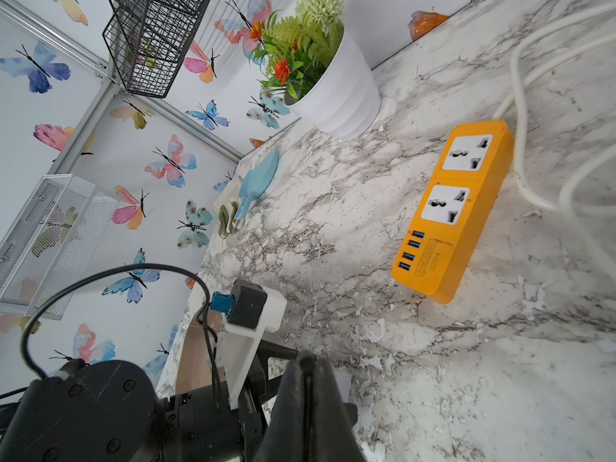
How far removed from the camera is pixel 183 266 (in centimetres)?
79.3

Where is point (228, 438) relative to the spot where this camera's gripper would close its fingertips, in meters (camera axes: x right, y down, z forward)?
(-0.056, 0.090, 0.091)

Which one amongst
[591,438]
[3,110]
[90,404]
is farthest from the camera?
[3,110]

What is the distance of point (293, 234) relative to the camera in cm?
45.5

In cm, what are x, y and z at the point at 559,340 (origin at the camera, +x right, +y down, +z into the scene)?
(16.7, 6.8, 17.6)

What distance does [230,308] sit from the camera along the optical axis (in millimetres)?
195

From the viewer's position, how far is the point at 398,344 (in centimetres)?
25.2

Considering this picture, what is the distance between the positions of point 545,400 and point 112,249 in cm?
85.3

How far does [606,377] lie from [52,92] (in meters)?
1.012

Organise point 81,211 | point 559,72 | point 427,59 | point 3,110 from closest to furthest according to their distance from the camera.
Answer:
point 559,72 < point 427,59 < point 81,211 < point 3,110

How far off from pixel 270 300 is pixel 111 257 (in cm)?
69.6

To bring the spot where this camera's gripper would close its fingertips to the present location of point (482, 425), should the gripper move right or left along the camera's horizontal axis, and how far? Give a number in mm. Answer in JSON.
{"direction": "right", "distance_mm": 126}

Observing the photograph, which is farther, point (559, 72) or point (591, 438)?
point (559, 72)

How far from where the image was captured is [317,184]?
18.14 inches

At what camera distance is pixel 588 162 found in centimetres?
19.0

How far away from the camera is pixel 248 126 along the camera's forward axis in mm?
766

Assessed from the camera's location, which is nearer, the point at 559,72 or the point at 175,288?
the point at 559,72

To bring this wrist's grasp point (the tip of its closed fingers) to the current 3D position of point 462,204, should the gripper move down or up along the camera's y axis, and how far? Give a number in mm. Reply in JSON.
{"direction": "up", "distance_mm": 72}

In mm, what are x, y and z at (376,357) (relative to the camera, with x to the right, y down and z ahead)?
(69, 119, 263)

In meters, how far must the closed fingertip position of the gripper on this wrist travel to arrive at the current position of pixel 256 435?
0.134

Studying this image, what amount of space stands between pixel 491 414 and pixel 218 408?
7.77 inches

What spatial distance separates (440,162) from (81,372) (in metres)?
0.309

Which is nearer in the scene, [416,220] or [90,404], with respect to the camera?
[90,404]

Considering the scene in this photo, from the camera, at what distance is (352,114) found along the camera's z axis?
38.0 centimetres

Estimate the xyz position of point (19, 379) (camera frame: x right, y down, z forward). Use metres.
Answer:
(-0.644, 0.307, 0.558)

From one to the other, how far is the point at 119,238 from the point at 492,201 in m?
0.824

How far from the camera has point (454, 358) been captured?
0.215 meters
